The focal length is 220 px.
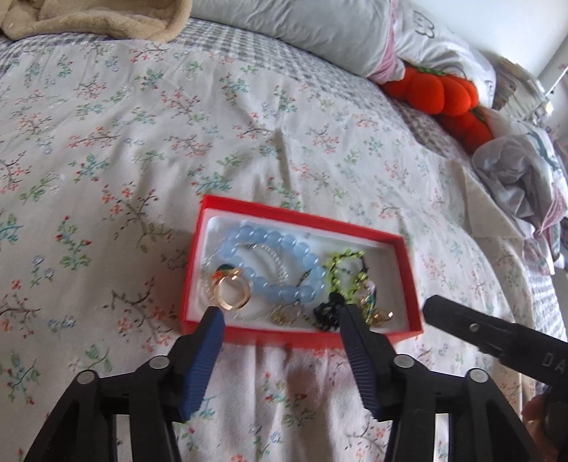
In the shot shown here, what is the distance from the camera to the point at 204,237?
17.5cm

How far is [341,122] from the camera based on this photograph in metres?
0.40

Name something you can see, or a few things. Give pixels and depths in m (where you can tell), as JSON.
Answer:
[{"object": "orange plush toy", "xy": [443, 92], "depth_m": 0.592}, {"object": "green bead bracelet", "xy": [342, 268]}, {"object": "blue bead bracelet", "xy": [269, 256]}, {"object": "gold ring", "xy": [231, 291]}, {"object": "red box", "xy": [408, 280], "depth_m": 0.209}]

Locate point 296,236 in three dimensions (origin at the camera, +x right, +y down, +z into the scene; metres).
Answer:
(0.009, -0.002, 0.206)

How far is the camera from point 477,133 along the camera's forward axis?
616 millimetres

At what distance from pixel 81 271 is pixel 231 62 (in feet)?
1.18

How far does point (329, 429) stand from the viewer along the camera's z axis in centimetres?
16.3

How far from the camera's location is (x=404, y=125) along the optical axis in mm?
517

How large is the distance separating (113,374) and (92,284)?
69 millimetres

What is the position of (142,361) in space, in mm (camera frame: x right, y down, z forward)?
(-99, 85, 147)

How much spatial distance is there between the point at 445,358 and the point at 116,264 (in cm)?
35.8

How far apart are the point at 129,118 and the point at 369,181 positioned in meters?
0.36

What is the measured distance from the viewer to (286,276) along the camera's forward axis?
0.624ft

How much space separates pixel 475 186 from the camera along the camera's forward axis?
0.45 m

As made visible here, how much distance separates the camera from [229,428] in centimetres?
14.8

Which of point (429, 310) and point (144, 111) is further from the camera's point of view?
point (144, 111)

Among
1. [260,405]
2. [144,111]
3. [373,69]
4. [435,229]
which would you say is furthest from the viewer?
[373,69]

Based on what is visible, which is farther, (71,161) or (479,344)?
(71,161)
